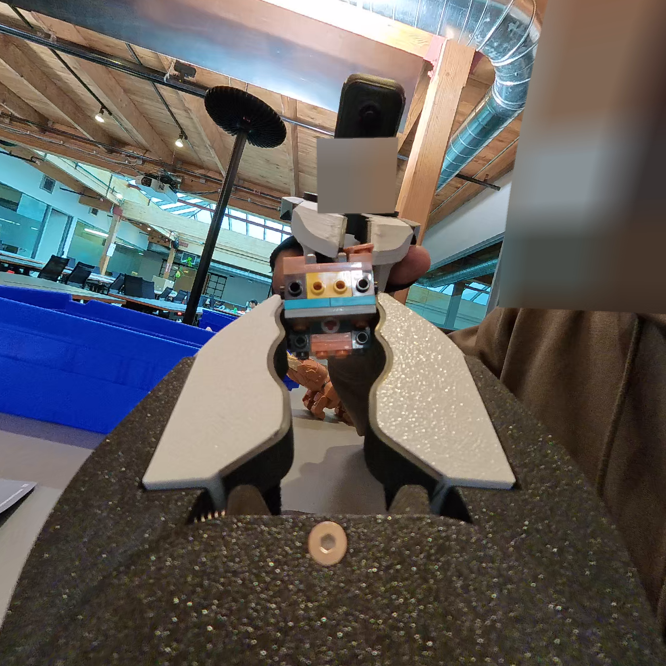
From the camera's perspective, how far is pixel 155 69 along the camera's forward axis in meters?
3.519

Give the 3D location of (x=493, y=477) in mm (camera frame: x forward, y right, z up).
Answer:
(64, 31, -28)

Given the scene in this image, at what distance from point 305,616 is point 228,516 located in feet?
0.069

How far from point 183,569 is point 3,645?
0.024 meters

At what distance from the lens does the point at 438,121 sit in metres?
1.882

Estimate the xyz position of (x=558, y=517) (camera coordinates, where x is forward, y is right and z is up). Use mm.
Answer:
(58, 39, -32)

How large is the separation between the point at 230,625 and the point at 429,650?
0.082 feet

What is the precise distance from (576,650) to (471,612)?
0.012m

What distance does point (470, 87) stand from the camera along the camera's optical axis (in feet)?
8.811

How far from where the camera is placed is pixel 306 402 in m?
0.578

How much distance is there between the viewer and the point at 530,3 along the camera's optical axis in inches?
58.90

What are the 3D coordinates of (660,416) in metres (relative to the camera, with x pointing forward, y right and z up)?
(0.213, 0.212, -0.054)

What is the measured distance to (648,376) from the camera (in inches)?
8.93

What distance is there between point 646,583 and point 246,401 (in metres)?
0.273

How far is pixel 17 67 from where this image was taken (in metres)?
3.906

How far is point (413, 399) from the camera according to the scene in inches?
3.17

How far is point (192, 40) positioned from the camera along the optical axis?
1933 millimetres

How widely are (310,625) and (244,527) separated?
1.6 cm
